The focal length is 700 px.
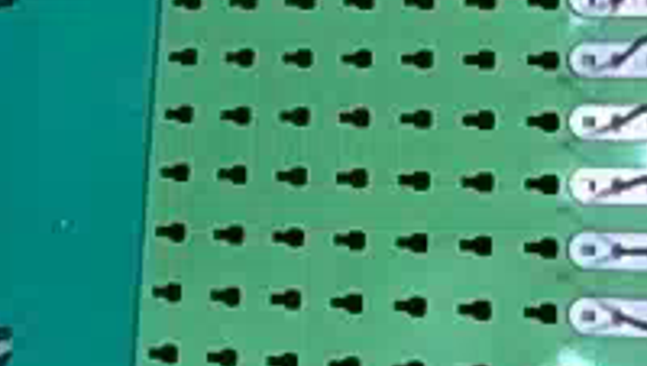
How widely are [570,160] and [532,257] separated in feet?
0.281

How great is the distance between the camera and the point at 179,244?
606 millimetres

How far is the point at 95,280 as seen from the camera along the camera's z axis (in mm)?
569

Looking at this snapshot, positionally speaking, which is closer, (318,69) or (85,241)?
(85,241)

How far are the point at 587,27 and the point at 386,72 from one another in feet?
0.564

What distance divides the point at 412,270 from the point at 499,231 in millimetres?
78

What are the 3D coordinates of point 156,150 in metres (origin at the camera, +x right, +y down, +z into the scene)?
(-0.148, -0.029, 0.619)

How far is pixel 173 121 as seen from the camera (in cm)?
62.3

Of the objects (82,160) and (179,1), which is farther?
(179,1)

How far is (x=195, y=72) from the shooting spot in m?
0.625

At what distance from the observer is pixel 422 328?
571 mm

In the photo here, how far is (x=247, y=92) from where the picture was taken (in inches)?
24.26

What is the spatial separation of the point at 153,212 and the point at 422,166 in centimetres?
23.6

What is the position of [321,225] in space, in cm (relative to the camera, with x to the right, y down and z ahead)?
(-0.2, 3.5, 59.2)

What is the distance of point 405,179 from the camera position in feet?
1.952

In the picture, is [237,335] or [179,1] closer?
[237,335]

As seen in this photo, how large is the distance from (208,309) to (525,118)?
0.311 meters

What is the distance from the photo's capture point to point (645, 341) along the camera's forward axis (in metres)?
0.548

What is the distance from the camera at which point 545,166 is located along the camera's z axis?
575 mm

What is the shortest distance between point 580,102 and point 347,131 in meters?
0.194

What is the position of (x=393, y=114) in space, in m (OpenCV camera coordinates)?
(0.059, -0.058, 0.597)
